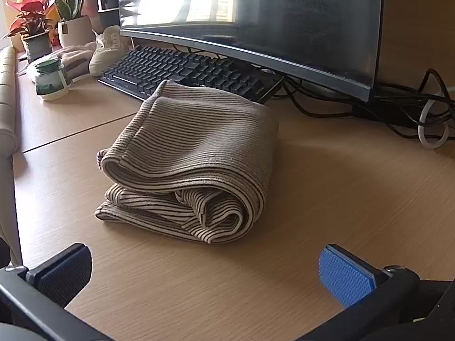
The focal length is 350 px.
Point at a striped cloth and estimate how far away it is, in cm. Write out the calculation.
Position in the image: (190, 165)
Endpoints: (111, 145), (269, 178)
Apparent span = sqrt((269 - 111)**2 + (178 - 145)**2) = 161 px
True span ~ 13.8 cm
Distance = focal length * true span / apparent span = 350 * 13.8 / 161 = 30.0 cm
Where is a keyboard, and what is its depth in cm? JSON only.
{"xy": [138, 73], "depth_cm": 65.9}
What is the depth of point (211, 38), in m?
0.53
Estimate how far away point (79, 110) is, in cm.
62.8
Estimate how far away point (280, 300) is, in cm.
23.6
